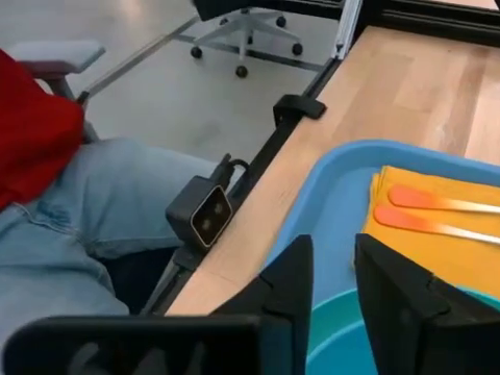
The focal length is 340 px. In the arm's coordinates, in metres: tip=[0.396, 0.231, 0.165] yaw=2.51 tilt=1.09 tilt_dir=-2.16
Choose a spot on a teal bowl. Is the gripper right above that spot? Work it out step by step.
Teal bowl: pixel (338, 348)
Spot straight below the gripper: (333, 372)
Offset right in the image: about 0.004 m
Offset up in the image: about 0.014 m
Image right, in the arm's axes = (cos(yaw), sin(yaw)) = (cos(2.51), sin(2.51)) = (-0.807, 0.590)
Image up, in the arm's axes = (-sin(yaw), cos(yaw)) = (-0.590, -0.807)
Move = offset right * image right + offset up * image up = 0.004 * (-0.807, 0.590) + 0.014 * (-0.590, -0.807) = (-0.011, -0.009) m
Target = tip + move = (0.396, 0.231) + (-0.011, -0.009) = (0.385, 0.222) m
Length of the move = sqrt((-0.011)^2 + (-0.009)^2) = 0.014 m
Lined up (within 0.02 m)? 0.014 < 0.02, so yes
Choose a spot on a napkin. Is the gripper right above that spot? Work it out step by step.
Napkin: pixel (498, 270)
Spot straight below the gripper: (333, 372)
Offset right in the image: about 0.135 m
Offset up in the image: about 0.071 m
Image right, in the arm's axes = (cos(yaw), sin(yaw)) = (cos(2.51), sin(2.51)) = (-0.807, 0.590)
Image up, in the arm's axes = (-sin(yaw), cos(yaw)) = (-0.590, -0.807)
Move = offset right * image right + offset up * image up = 0.135 * (-0.807, 0.590) + 0.071 * (-0.590, -0.807) = (-0.151, 0.022) m
Target = tip + move = (0.396, 0.231) + (-0.151, 0.022) = (0.245, 0.253) m
Length of the move = sqrt((-0.151)^2 + 0.022^2) = 0.153 m
Lined up (within 0.02 m)? 0.153 >= 0.02, so no
